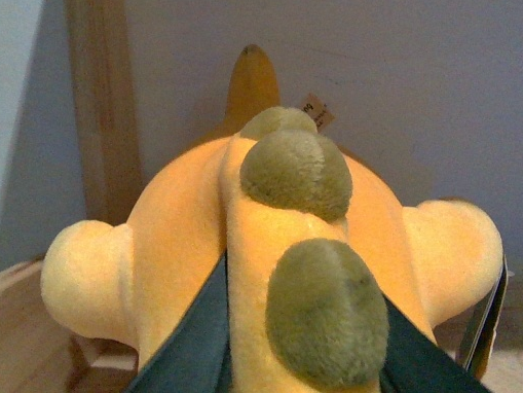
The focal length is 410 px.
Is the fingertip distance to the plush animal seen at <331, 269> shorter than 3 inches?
Yes.
